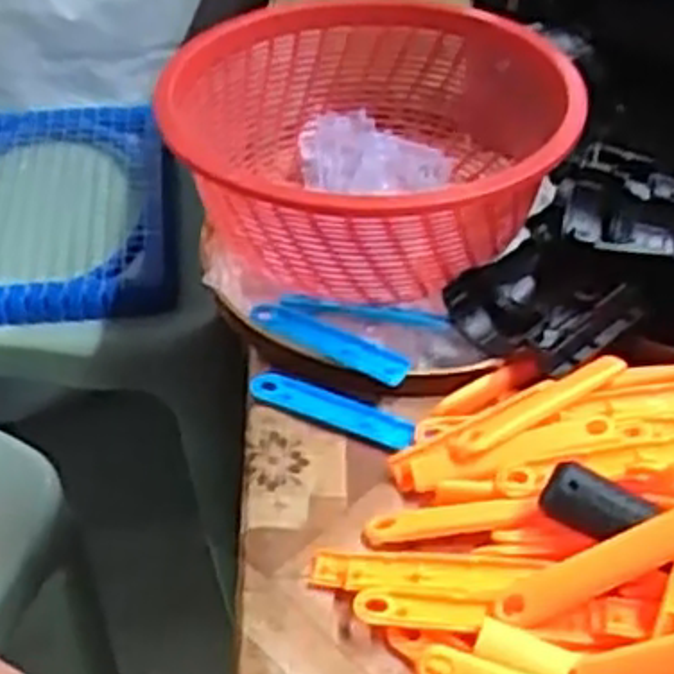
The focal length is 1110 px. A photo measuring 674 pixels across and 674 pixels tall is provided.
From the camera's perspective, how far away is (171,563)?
1314mm

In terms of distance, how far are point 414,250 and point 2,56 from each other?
2.866ft

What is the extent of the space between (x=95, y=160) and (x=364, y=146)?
2.146ft

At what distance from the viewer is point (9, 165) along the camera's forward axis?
115.9cm

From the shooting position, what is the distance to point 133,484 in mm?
1288

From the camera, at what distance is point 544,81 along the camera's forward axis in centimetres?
54.4

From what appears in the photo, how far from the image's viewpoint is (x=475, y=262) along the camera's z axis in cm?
46.5

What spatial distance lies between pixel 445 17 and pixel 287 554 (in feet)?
0.925

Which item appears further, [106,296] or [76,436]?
[76,436]

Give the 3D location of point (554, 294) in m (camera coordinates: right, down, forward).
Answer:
(0.092, -0.018, 0.468)

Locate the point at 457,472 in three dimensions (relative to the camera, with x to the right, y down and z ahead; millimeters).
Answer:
(45, 50, 411)

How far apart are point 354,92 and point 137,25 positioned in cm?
63.7

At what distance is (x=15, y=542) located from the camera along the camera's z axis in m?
0.815

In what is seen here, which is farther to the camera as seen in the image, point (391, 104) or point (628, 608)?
point (391, 104)

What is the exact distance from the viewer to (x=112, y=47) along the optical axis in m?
1.164

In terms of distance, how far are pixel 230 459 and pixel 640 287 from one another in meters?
0.584

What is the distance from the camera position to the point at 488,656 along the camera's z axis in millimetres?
355

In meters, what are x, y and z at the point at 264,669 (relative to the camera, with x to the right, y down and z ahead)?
(-0.023, 0.106, 0.357)

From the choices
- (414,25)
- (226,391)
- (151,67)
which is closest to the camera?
(414,25)

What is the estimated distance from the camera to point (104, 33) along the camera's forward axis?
1153 mm

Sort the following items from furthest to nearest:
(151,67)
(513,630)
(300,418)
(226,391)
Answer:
(151,67) > (226,391) > (300,418) > (513,630)

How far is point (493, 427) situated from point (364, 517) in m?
0.060
